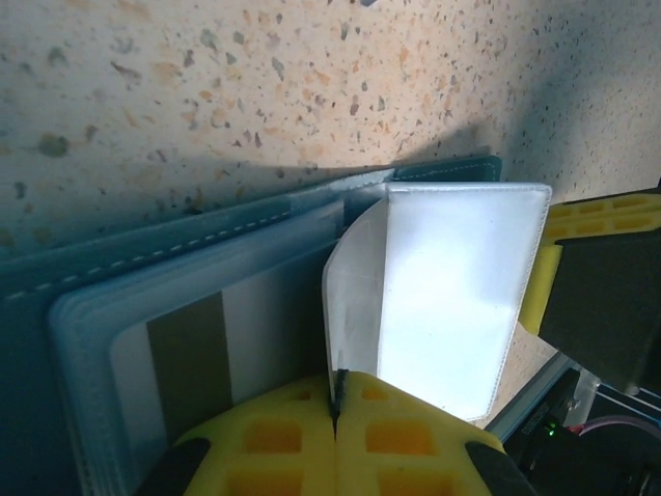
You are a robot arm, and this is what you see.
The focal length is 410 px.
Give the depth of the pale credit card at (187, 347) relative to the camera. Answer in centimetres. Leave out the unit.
7.6
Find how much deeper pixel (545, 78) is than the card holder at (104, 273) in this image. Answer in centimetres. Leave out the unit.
9.6
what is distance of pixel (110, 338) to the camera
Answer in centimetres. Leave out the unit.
6.6
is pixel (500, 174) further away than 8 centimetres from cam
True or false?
True.
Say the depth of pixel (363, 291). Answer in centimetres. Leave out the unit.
10.9
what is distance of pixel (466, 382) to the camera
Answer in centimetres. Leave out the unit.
14.3
